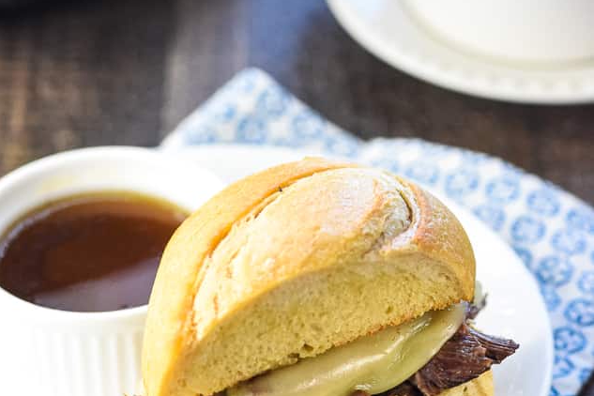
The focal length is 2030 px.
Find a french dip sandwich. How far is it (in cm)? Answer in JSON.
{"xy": [307, 356], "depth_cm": 54.7}
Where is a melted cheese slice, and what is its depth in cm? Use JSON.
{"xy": [327, 379], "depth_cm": 54.8}
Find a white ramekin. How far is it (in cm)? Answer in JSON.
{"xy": [53, 334], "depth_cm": 58.5}
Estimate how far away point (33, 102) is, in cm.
76.8
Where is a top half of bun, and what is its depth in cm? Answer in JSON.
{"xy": [297, 272], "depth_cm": 53.2}
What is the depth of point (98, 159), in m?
0.638
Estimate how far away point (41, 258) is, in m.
0.612
